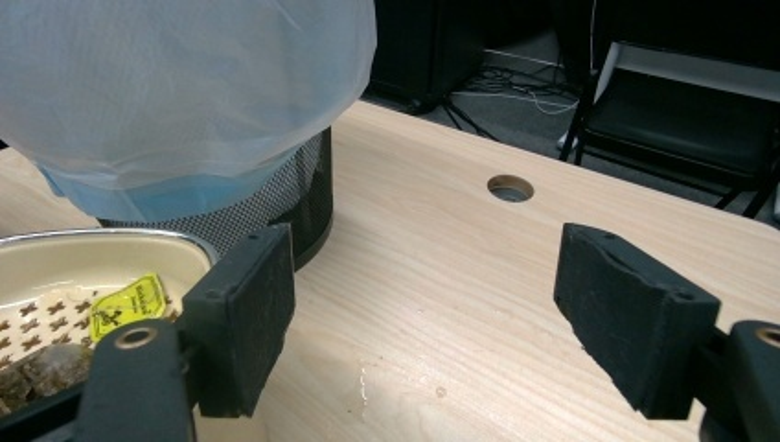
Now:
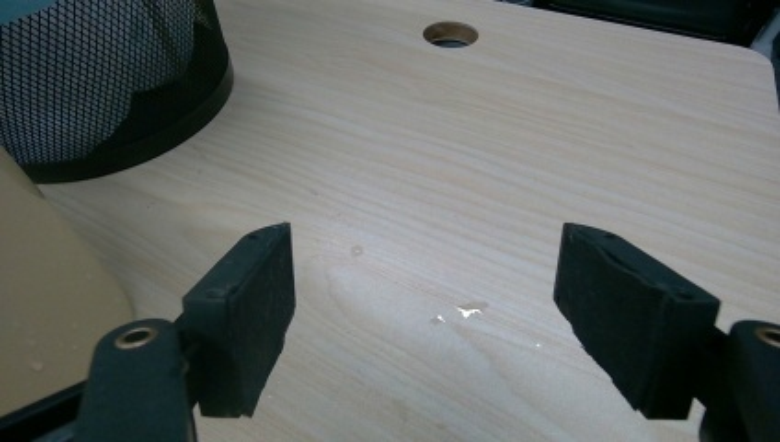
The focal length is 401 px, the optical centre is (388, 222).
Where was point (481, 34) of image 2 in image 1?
[536, 190]
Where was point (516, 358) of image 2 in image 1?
out of view
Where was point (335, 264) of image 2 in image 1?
[424, 402]
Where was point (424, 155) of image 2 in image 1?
[492, 306]
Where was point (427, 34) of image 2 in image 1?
[490, 183]
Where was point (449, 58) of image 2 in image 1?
[510, 211]
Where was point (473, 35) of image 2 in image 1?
[529, 190]
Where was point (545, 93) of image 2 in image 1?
hidden
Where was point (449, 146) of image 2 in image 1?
[513, 299]
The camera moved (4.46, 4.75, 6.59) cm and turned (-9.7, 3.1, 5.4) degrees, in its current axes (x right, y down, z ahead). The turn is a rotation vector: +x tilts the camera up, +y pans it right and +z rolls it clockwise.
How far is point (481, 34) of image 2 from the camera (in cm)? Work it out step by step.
Match in image 1: (536, 190)
Lens distortion: small
Corrected for the turn = (536, 190) rotated by (9.7, -3.1, -5.4) degrees = (509, 108)
Disparity in y = 108 - 34 = 74 px
Pixels from centre = 108 - 222 = -114 px
Depth = (focal length × move down - pixels from centre × move ahead) / disparity = (401 × 4.75 - (-114) × 6.59) / 74 = (1904.75 - (-751.26)) / 74 = 2656.01 / 74 = 35.9 cm
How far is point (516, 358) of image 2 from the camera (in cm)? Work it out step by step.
Match in image 1: out of view, so can't triangulate
Depth by eye ≈ 17.6 cm
